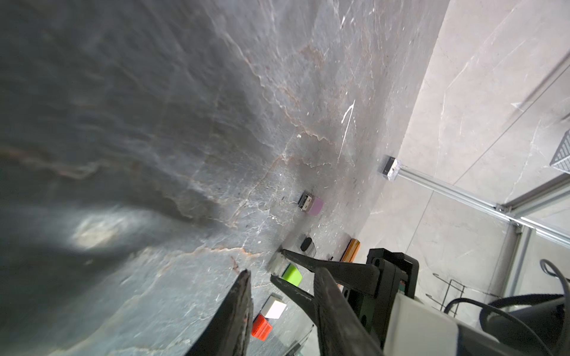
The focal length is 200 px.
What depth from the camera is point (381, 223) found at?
89.0 cm

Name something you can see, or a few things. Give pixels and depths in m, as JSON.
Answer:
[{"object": "held cover", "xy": [275, 261], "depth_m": 0.184}, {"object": "usb drive", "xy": [311, 204], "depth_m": 0.182}]

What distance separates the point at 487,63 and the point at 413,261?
21.21 inches

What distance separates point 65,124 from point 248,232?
0.319ft

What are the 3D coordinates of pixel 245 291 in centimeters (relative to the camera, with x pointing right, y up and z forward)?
(-1.6, -4.9, 8.6)

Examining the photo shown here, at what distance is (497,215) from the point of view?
76.0 centimetres

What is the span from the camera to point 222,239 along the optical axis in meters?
0.11

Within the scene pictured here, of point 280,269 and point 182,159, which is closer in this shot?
point 182,159

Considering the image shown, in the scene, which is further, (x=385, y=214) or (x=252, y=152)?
(x=385, y=214)

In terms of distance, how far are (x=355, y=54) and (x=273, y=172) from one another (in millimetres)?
105

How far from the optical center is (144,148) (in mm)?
60

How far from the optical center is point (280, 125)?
110 mm

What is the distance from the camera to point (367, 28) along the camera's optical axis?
148 mm

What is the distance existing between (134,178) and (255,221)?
7.7 centimetres

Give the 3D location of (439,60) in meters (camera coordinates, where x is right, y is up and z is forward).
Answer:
(0.381, 0.253, 0.489)

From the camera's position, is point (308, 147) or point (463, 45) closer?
point (308, 147)

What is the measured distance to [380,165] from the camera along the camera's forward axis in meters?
0.50

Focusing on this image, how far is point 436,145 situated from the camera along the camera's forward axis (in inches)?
28.24
